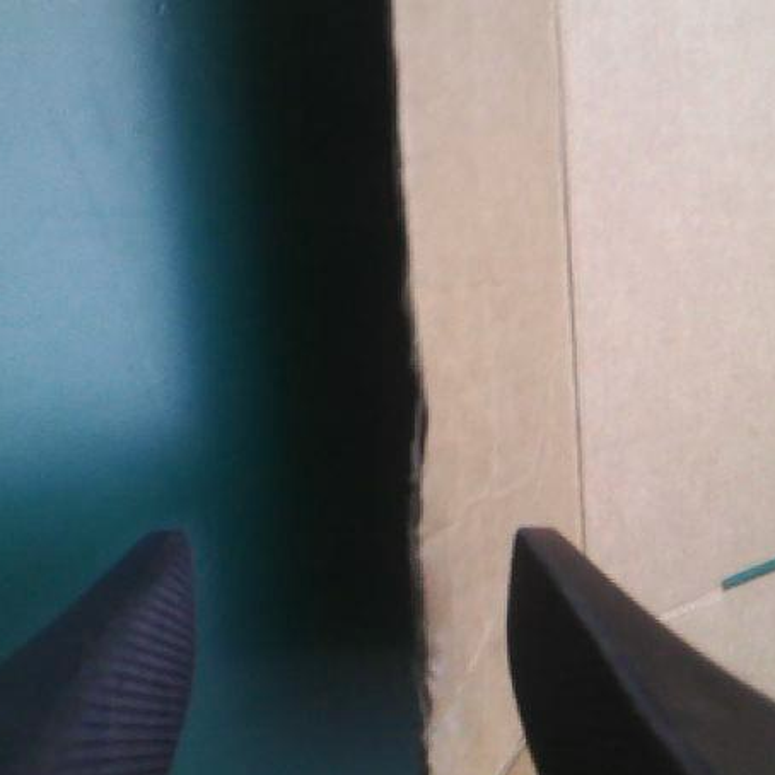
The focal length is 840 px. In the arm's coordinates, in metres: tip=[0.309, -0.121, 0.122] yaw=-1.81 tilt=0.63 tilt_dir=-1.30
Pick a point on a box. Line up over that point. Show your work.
Box: at (731, 256)
Spot straight below the gripper: (212, 517)
Error right in the image ≈ 0.167 m
Error up in the image ≈ 0.052 m
Image right, in the arm's axes = (cos(yaw), sin(yaw)) = (cos(-1.81), sin(-1.81)) = (-0.237, -0.972)
Image up, in the arm's axes = (-sin(yaw), cos(yaw)) = (0.972, -0.237)
Move = error right * image right + error up * image up = 0.167 * (-0.237, -0.972) + 0.052 * (0.972, -0.237) = (0.011, -0.175) m
Goal = tip + move = (0.309, -0.121) + (0.011, -0.175) = (0.320, -0.296) m
Length of the move = sqrt(0.011^2 + (-0.175)^2) = 0.175 m
Lined up already (within 0.02 m)? 0.175 >= 0.02, so no
